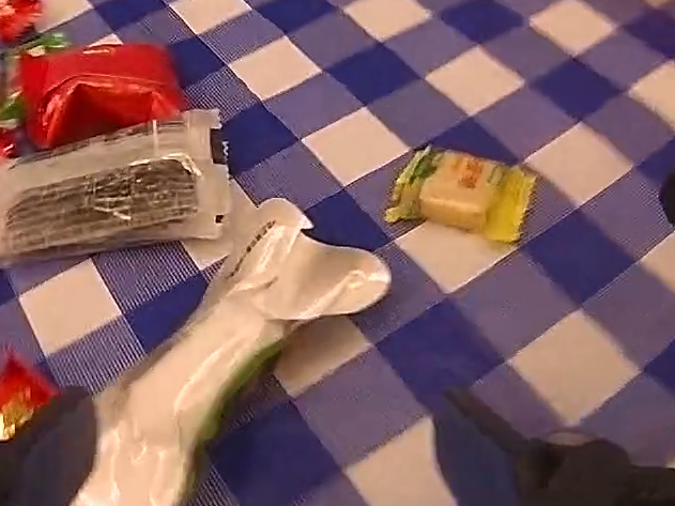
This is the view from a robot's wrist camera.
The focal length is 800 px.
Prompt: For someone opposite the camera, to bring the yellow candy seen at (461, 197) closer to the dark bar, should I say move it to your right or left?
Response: right

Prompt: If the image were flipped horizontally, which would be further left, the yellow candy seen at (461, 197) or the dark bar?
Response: the yellow candy

